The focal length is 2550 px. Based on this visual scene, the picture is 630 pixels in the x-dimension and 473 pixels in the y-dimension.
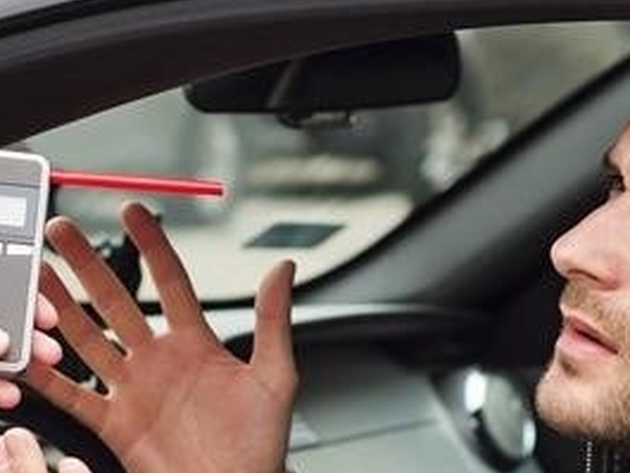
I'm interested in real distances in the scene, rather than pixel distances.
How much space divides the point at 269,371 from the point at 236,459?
10 cm

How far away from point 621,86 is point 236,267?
0.61 meters

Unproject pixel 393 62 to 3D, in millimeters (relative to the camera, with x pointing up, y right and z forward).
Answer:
(165, 75, 2421)

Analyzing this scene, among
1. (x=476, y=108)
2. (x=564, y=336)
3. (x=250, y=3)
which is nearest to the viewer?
(x=250, y=3)

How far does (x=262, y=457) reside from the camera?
2.38 m

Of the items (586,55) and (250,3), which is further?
(586,55)

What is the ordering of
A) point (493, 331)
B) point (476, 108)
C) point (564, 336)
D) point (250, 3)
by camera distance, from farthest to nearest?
point (476, 108), point (493, 331), point (564, 336), point (250, 3)

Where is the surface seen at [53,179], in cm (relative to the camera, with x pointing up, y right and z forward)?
(4, -19, 188)

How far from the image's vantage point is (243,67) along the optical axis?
1.99 m

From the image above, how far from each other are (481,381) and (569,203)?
0.28 metres

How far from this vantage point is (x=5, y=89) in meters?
1.81

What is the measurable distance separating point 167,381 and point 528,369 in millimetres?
1075

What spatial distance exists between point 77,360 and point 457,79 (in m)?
0.47

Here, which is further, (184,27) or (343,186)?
(343,186)

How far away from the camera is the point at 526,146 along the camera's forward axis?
3.40m

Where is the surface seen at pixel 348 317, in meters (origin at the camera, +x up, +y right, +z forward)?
(-0.10, 0.04, 3.18)

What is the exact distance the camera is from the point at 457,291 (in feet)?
11.2

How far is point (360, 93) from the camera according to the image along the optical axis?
98.0 inches

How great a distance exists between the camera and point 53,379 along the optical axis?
2.37 meters

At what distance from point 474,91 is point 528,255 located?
680 centimetres

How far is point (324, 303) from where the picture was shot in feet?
11.1

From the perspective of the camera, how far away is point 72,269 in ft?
7.74
